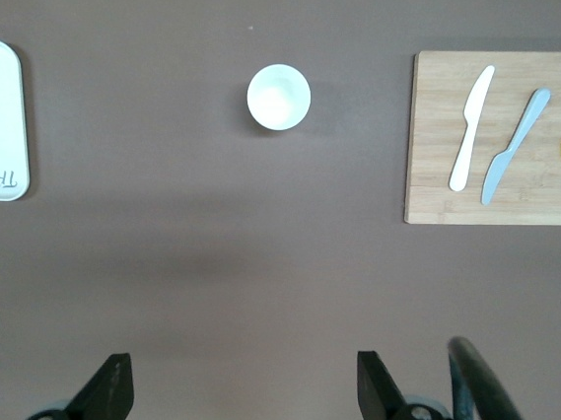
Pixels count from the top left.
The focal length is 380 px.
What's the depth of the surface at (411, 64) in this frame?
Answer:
That's 0.537 metres.
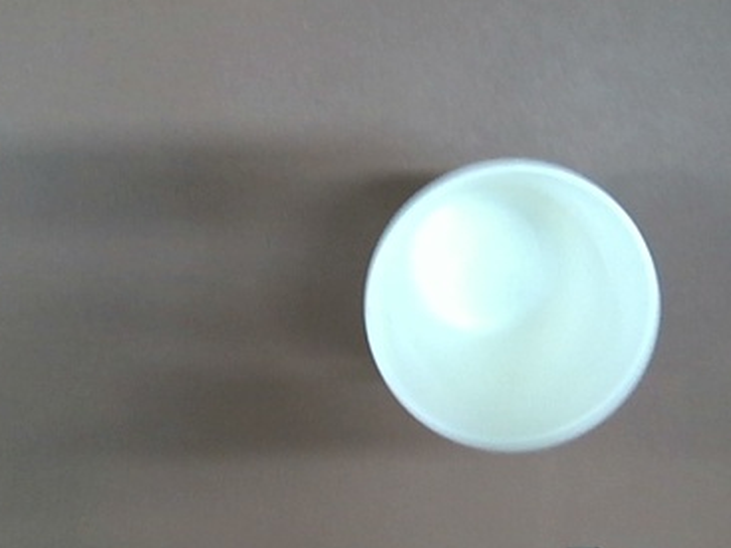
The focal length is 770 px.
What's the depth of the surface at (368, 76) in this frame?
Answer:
That's 0.268 metres.
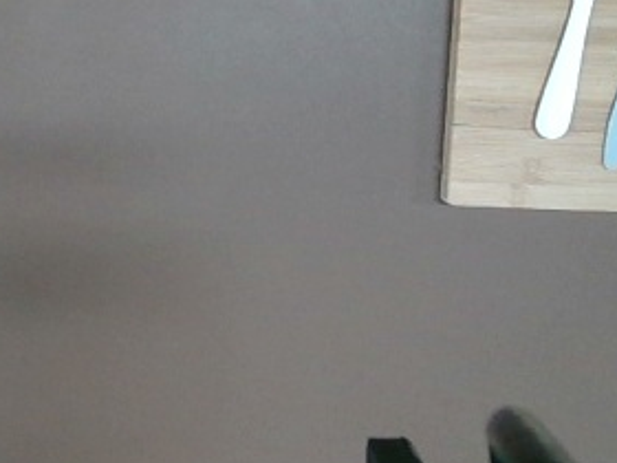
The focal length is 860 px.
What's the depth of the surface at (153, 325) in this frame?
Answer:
That's 0.605 metres.
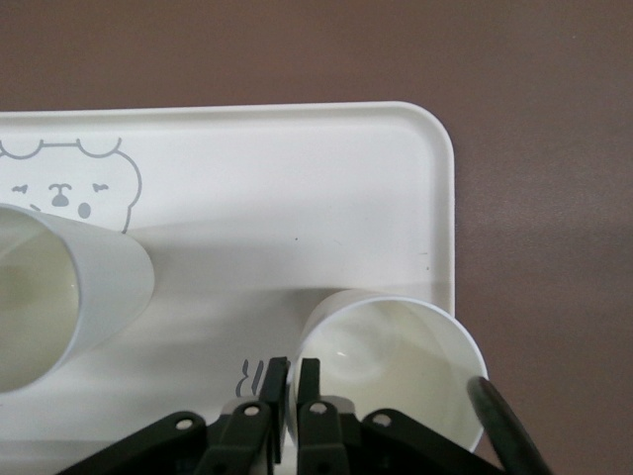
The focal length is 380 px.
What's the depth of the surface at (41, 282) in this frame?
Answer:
That's 0.221 metres.
